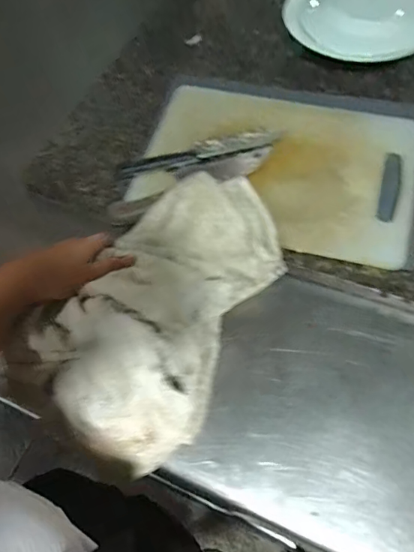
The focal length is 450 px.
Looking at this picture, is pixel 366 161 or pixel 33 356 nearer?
pixel 33 356

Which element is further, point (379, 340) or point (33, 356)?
point (379, 340)

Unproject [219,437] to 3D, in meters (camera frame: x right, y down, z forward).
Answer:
(0.013, 0.167, 0.441)

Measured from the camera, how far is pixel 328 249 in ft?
1.771

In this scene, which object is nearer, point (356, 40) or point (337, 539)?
point (337, 539)

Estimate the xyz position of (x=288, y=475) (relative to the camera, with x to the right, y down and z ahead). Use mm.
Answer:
(81, 199, 424)

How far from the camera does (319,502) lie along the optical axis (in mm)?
411

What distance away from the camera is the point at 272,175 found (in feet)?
1.927

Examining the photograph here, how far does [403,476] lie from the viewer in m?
0.423

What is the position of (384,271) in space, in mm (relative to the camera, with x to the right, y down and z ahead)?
(205, -2, 524)

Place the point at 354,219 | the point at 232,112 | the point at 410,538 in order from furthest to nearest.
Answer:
1. the point at 232,112
2. the point at 354,219
3. the point at 410,538

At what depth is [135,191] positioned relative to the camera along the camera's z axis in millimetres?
602

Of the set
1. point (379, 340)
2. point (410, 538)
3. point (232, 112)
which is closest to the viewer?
point (410, 538)

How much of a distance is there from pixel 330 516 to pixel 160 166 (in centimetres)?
45.6

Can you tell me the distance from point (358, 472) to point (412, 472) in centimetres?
5.4

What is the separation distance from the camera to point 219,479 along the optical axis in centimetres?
42.3

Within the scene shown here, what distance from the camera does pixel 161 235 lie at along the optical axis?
1.709 ft

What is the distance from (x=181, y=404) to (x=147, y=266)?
15.2 centimetres

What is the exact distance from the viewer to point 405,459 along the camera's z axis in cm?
43.1

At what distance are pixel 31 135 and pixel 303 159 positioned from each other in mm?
601

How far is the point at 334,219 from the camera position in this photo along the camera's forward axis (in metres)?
0.557

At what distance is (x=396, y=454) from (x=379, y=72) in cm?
56.4

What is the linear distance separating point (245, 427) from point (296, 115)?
43.5 centimetres
